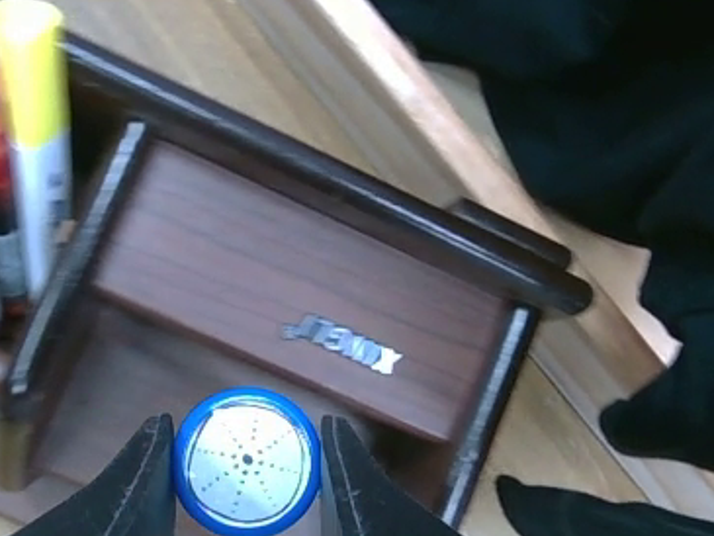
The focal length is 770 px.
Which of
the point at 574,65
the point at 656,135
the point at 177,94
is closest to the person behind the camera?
the point at 177,94

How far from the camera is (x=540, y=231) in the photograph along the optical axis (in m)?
0.289

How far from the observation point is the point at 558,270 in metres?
0.187

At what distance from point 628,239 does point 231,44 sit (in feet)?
0.592

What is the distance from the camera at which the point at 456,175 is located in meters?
0.288

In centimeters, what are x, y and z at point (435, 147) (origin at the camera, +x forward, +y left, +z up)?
(28.8, -2.8, 4.3)

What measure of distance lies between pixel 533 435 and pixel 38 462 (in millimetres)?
209

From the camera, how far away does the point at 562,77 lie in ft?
0.968

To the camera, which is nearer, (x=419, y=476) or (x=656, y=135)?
(x=419, y=476)

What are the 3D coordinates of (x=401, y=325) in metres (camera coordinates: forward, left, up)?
(0.187, -0.011, -0.014)

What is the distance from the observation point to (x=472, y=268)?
0.187 metres

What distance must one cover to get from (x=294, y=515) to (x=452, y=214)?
86 mm

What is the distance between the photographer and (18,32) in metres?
0.148

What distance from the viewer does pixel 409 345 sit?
0.615 feet

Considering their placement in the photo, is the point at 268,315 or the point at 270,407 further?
the point at 268,315

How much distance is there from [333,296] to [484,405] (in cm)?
4.5

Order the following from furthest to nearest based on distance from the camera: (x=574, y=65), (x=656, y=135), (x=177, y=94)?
(x=574, y=65)
(x=656, y=135)
(x=177, y=94)

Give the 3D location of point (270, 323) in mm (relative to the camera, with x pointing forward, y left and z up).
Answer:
(181, 21, -13)

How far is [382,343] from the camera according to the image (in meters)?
0.186

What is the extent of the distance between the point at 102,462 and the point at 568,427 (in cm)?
20.8

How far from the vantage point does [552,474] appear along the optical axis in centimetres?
33.0

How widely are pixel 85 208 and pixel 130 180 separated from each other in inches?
0.47

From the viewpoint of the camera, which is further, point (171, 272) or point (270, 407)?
point (171, 272)
